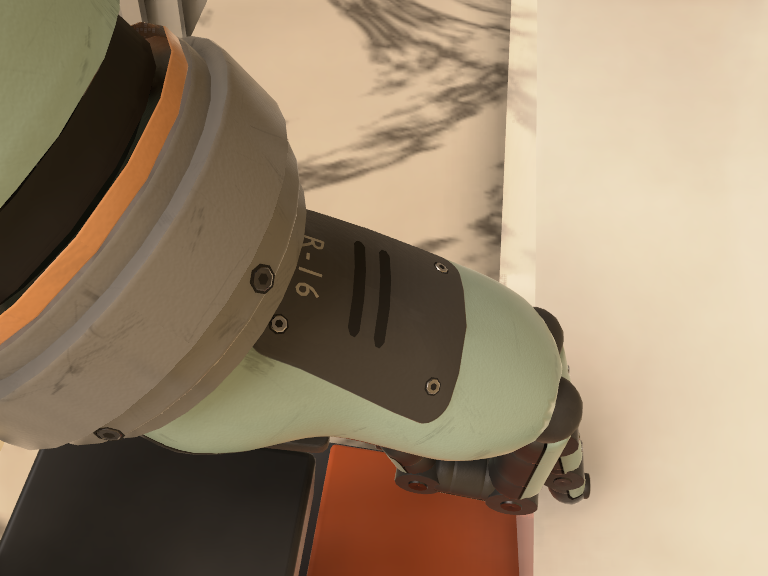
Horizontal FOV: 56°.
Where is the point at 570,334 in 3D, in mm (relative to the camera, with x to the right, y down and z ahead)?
(72, 18, 280)

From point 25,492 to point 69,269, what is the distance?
93 mm

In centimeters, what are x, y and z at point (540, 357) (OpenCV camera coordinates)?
(3.2, 1.4, 14.7)

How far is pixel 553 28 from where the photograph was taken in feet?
1.286

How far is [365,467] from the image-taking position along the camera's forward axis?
268mm

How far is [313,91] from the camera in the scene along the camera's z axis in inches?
19.39

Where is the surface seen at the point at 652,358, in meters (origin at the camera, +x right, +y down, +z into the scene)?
(0.102, 0.027, 0.277)

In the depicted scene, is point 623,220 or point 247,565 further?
point 623,220

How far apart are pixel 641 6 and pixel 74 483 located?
1.279ft

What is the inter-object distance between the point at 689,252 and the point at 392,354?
22.8 centimetres

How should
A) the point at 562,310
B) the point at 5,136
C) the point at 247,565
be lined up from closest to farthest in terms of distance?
the point at 5,136, the point at 247,565, the point at 562,310

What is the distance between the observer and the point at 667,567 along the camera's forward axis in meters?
0.232

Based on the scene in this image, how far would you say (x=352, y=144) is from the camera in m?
0.467

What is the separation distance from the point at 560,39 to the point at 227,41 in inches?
9.59

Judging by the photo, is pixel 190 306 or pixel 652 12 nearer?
pixel 190 306

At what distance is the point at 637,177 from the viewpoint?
33.3 centimetres

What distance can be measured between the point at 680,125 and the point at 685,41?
2.80 inches

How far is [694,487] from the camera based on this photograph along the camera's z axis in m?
0.249

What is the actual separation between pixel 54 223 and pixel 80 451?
0.092 m

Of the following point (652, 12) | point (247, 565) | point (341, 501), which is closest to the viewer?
point (247, 565)

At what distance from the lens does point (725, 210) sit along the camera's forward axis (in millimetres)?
327

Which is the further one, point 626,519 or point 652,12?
point 652,12

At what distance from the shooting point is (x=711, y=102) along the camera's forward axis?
370 millimetres
